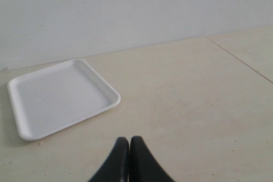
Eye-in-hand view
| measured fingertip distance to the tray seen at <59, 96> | 0.422 m |
